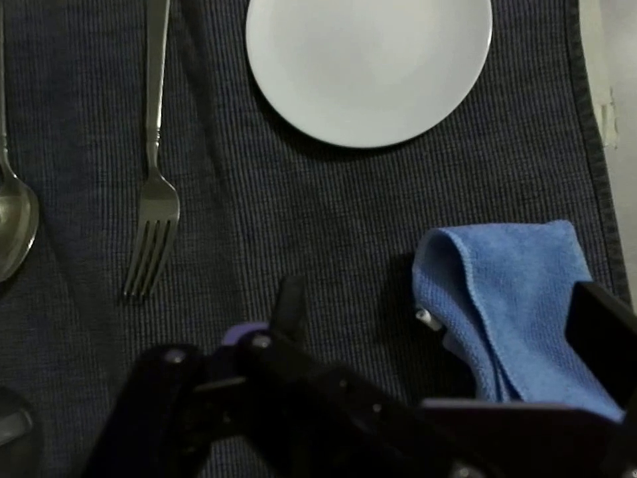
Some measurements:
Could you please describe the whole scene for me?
A dark, ribbed cloth covers most of a pale surface, with a white plate, a fork, a spoon and a blue cloth lying on it. Black gripper parts reach in along the bottom of the view, and a dark, rounded object is partly visible in the lower left corner.
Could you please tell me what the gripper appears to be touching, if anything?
Possibly the blue cloth; it's unclear.
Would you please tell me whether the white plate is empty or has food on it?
It looks empty.
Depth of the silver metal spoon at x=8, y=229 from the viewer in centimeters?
31.7 centimeters
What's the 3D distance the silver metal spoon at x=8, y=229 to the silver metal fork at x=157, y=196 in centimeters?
9.7 centimeters
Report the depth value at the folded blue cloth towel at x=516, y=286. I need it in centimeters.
24.5 centimeters
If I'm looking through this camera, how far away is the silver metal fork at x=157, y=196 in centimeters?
30.3 centimeters
